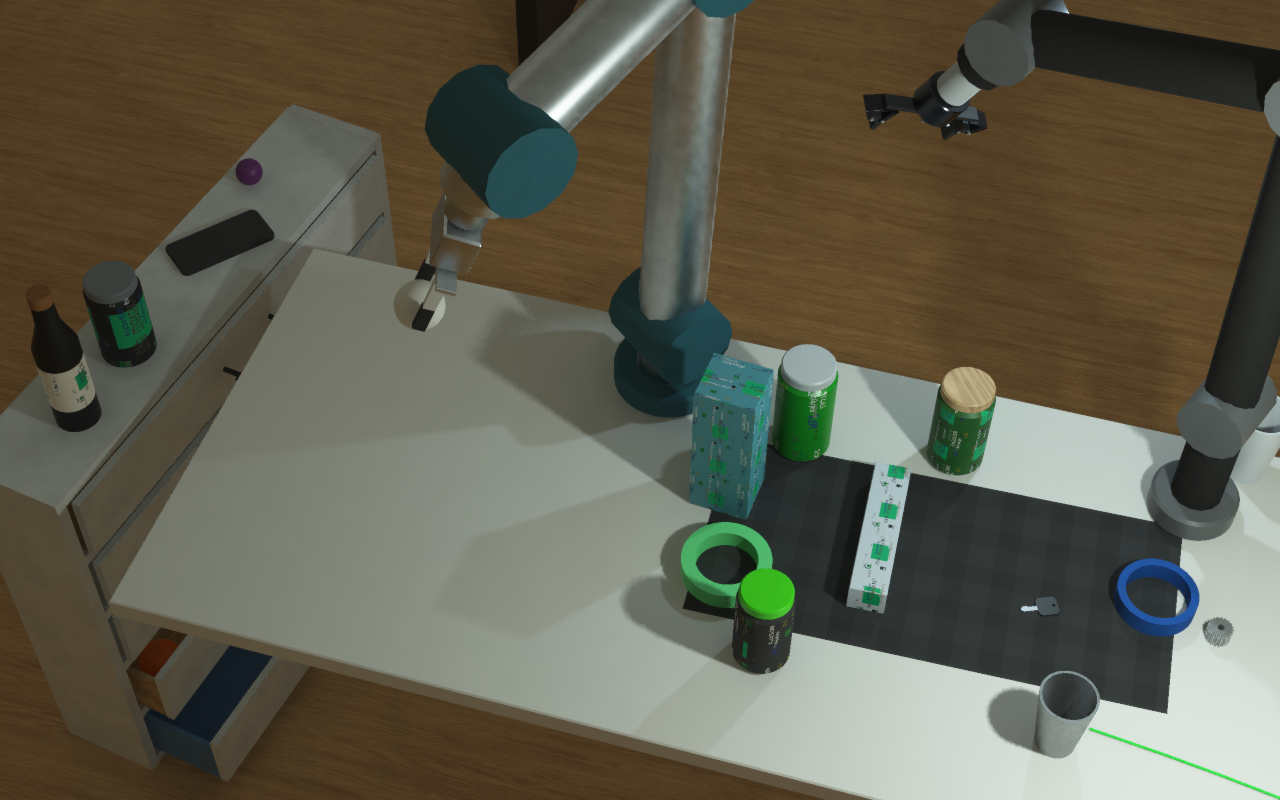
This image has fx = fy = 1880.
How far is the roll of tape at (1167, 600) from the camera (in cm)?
213.2
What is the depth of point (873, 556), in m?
2.222
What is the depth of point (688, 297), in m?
2.293
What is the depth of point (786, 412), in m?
2.303
